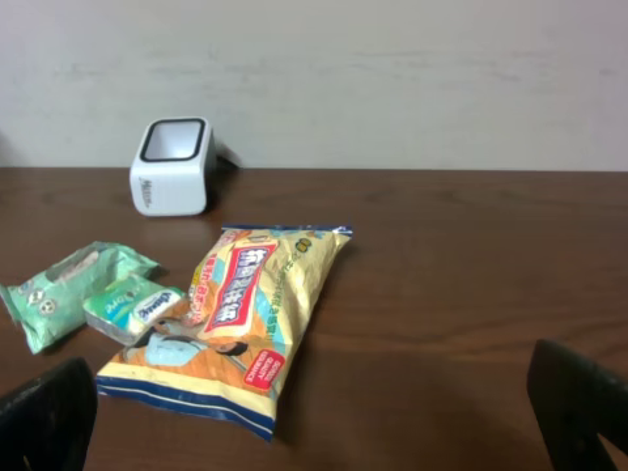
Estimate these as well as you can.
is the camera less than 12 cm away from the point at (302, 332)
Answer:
No.
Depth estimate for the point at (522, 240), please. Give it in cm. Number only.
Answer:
42.9
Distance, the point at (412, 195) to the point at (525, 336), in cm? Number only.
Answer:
24.2
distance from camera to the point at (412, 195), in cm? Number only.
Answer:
52.4
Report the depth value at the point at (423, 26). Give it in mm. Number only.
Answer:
487
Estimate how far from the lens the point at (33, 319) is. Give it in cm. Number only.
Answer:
31.6
